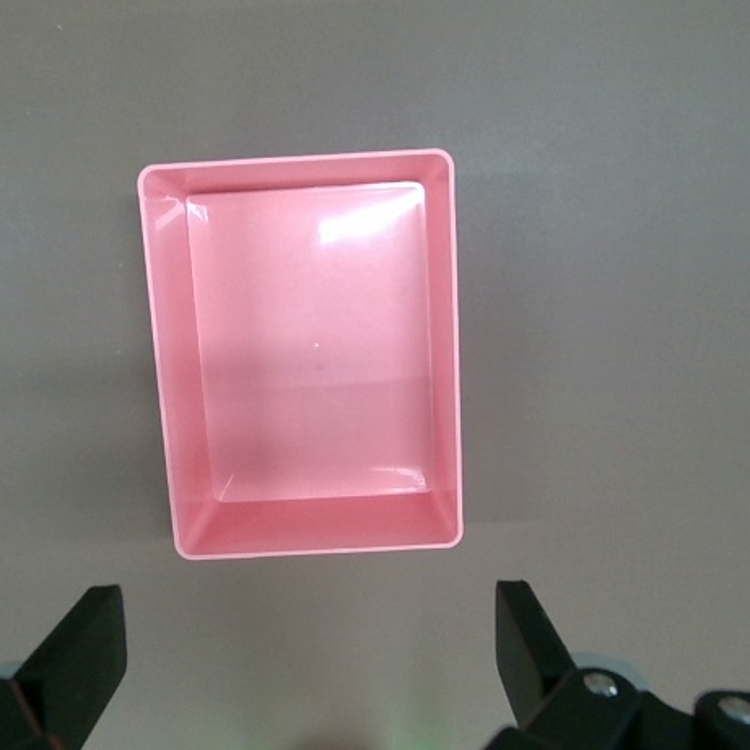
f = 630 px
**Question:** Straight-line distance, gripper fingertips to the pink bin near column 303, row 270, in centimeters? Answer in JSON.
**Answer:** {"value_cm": 44.6}

